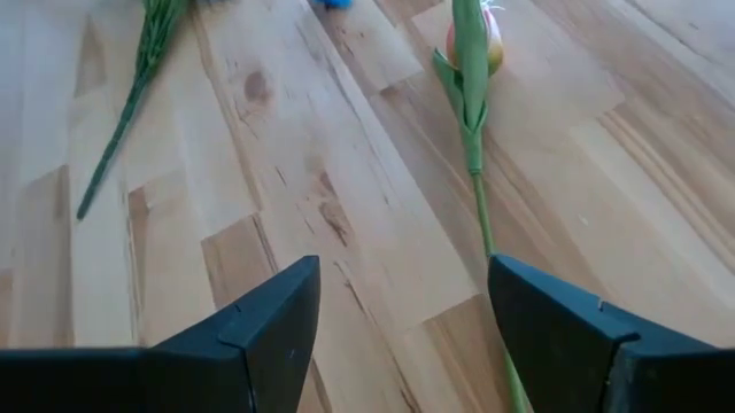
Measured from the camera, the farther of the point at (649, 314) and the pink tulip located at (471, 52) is the pink tulip located at (471, 52).
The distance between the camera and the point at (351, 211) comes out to 9 inches.
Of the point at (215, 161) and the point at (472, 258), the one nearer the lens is the point at (472, 258).
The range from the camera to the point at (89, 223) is 10 inches.
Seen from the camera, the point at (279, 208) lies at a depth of 9 inches.
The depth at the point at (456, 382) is 7 inches.
